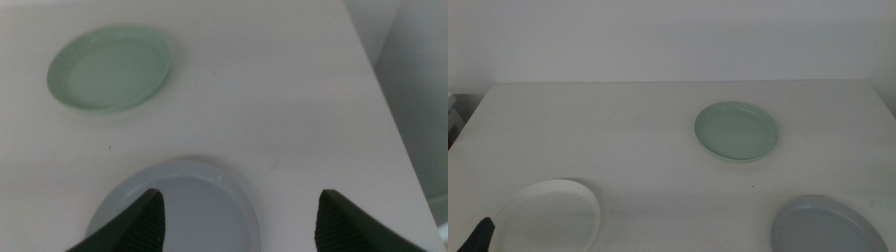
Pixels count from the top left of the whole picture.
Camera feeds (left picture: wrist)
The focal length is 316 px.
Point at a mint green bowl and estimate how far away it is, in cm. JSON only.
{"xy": [109, 67], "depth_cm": 50.9}
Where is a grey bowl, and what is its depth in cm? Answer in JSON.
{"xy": [178, 206], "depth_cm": 36.9}
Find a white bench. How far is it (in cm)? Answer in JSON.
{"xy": [280, 91], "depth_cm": 45.8}
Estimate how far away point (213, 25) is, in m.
0.548
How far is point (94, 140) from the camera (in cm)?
43.3
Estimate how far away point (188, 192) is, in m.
0.377
